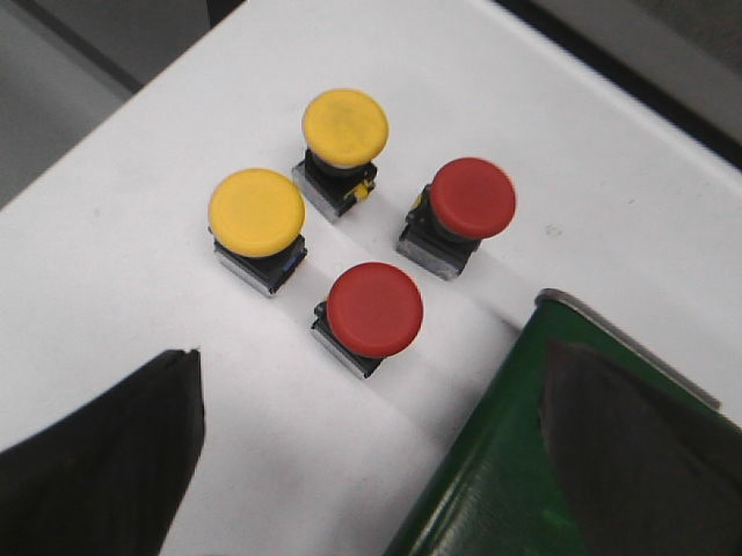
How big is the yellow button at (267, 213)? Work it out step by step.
Real size ~ 3.7 cm
Edges: (209, 213), (304, 213)
Size in the image = 304 - 209 = 95 px
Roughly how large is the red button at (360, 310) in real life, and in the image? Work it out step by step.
Real size ~ 3.8 cm
Edges: (327, 310), (422, 310)
Size in the image = 422 - 327 = 95 px
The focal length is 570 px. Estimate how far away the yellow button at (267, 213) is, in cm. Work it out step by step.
Depth = focal length * real size / size in the image = 570 * 3.7 / 95 = 22.2 cm
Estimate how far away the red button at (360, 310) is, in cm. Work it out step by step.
Depth = focal length * real size / size in the image = 570 * 3.8 / 95 = 22.8 cm
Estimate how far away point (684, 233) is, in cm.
34.2
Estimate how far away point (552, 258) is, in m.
0.323
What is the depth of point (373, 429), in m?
0.279
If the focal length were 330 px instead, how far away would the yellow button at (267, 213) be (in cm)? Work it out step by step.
Depth = focal length * real size / size in the image = 330 * 3.7 / 95 = 12.9 cm
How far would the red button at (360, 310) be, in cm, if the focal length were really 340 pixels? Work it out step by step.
Depth = focal length * real size / size in the image = 340 * 3.8 / 95 = 13.6 cm
